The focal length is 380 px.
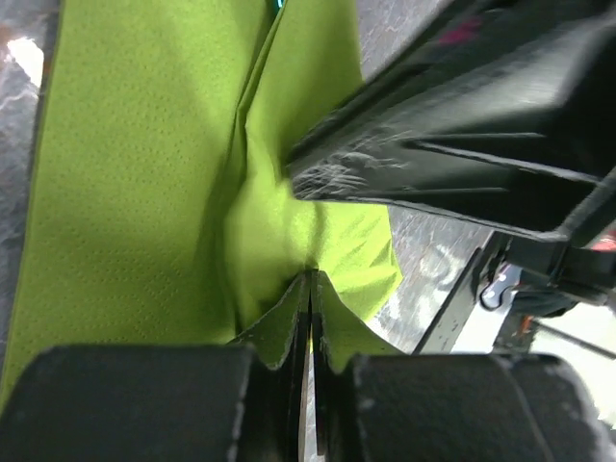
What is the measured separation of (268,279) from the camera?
12.8 cm

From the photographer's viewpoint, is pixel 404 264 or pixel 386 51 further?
pixel 404 264

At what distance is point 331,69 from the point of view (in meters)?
0.120

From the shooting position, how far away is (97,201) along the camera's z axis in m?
0.080

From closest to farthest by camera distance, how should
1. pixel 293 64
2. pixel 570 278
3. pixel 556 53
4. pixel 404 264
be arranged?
pixel 556 53
pixel 293 64
pixel 404 264
pixel 570 278

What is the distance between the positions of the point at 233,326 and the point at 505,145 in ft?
0.322

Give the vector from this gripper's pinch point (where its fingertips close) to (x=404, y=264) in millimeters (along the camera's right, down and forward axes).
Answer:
(61, 2, 97)

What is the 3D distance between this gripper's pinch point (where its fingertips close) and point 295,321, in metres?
0.057

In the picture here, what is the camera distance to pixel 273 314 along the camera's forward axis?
0.098 meters

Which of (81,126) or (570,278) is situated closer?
(81,126)

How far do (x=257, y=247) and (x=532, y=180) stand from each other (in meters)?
0.083

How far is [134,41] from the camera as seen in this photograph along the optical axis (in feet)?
0.247

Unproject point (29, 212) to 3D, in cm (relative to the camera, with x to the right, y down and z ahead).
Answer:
(-5.4, -0.4, 7.1)

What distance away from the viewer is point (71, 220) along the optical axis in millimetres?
77

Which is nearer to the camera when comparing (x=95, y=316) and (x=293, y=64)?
(x=95, y=316)

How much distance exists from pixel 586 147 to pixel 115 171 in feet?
0.366

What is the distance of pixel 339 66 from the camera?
0.122 metres

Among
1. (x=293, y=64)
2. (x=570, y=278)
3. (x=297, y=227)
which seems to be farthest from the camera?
(x=570, y=278)

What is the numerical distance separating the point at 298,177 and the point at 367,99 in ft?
0.093

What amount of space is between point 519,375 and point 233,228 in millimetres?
89

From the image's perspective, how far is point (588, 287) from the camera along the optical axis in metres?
0.418

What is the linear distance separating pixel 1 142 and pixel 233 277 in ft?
0.217

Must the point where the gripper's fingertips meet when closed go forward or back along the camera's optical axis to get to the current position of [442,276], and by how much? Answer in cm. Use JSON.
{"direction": "forward", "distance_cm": 18.4}

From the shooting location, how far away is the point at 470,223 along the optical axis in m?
0.355

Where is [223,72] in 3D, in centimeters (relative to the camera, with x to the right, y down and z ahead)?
(-2.2, -3.9, 9.2)

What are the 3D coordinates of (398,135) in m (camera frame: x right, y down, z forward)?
(0.021, -0.024, 0.093)

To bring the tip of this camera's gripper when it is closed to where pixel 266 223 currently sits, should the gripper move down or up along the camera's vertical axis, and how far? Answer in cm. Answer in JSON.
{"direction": "up", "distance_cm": 2.1}
